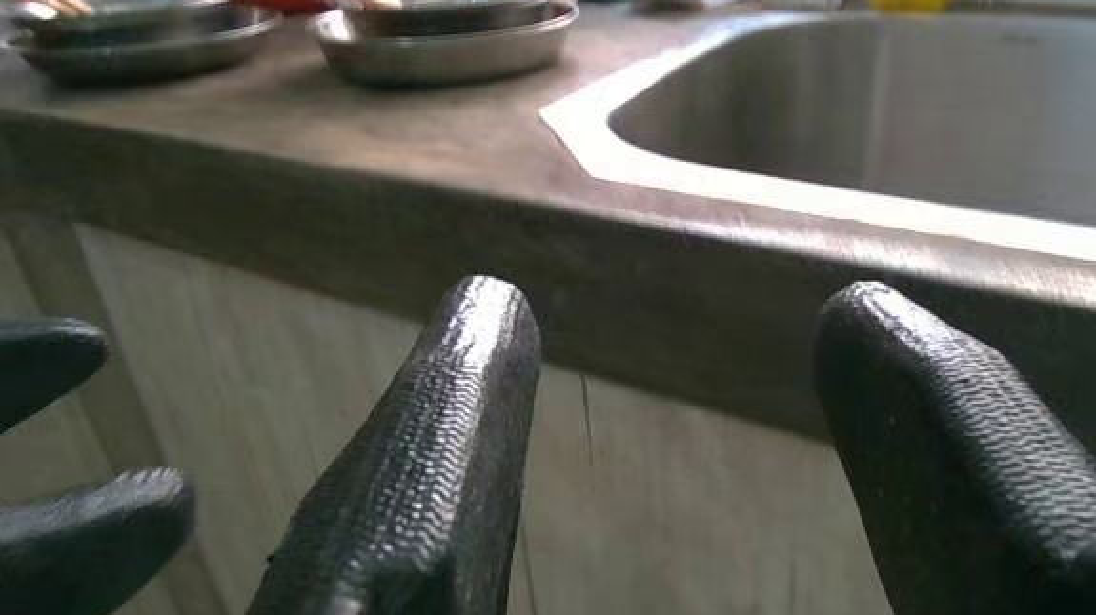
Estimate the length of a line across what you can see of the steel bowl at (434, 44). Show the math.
True size: about 15.4 cm
Edge pixels: (324, 51), (564, 37)
Apparent size = sqrt((564 - 324)^2 + (51 - 37)^2) = 240 px
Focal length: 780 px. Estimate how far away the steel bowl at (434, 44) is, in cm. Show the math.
Depth = focal length * true size / apparent size = 780 * 15.4 / 240 = 50.0 cm
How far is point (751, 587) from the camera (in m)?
0.369
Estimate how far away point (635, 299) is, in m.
0.301
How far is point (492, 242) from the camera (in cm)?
32.7
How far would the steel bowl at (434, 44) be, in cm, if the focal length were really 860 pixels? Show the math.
Depth = focal length * true size / apparent size = 860 * 15.4 / 240 = 55.2 cm
